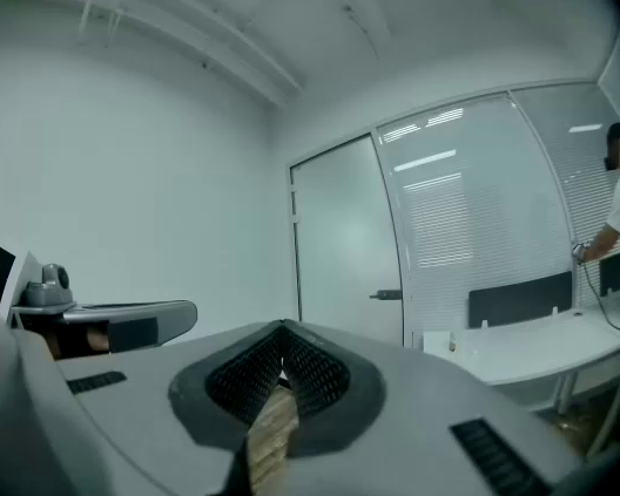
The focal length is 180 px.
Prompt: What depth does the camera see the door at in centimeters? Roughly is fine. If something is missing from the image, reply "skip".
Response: The door appears at a camera distance of 148 cm.

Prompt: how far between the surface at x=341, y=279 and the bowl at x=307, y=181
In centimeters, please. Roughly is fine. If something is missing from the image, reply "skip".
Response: skip

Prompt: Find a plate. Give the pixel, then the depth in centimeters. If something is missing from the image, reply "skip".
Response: skip

